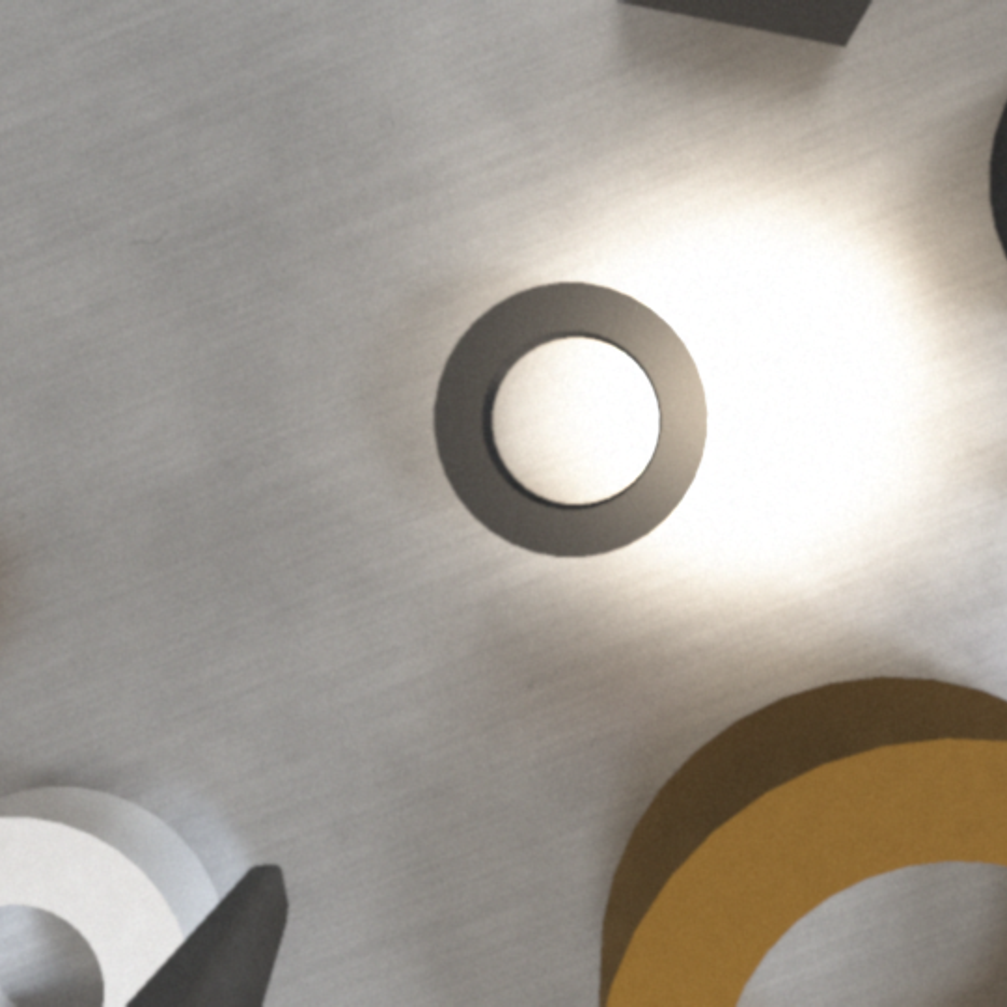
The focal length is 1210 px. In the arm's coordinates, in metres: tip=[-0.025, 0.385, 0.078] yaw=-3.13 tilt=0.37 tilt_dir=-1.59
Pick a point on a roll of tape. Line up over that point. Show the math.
Roll of tape: at (485, 377)
Spot straight below the gripper: (634, 644)
Gap right in the picture ≈ -0.024 m
Gap up in the picture ≈ 0.052 m
Picture right, in the arm's axes = (cos(yaw), sin(yaw)) = (cos(-3.13), sin(-3.13)) = (-1.000, -0.012)
Picture up, in the arm's axes = (-sin(yaw), cos(yaw)) = (0.012, -1.000)
Move = gap right × picture right + gap up × picture up = -0.024 × (-1.000, -0.012) + 0.052 × (0.012, -1.000) = (0.025, -0.052) m
Goal = tip + move = (-0.025, 0.385) + (0.025, -0.052) = (0.000, 0.333) m
Distance to move = √(0.025² + (-0.052)²) = 0.058 m
Already lined up (within 0.02 m)? 0.058 ≥ 0.02, so no
